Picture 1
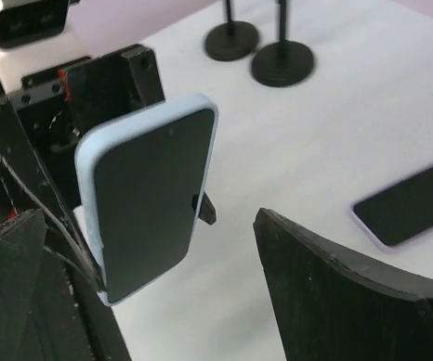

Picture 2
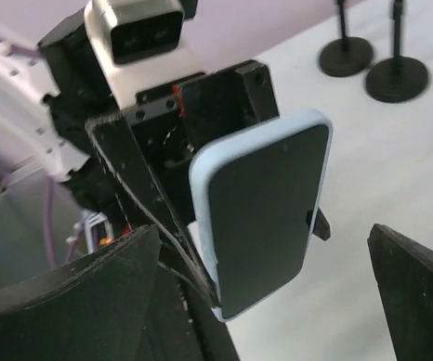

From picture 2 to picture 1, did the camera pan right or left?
right
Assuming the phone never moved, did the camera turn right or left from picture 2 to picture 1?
right
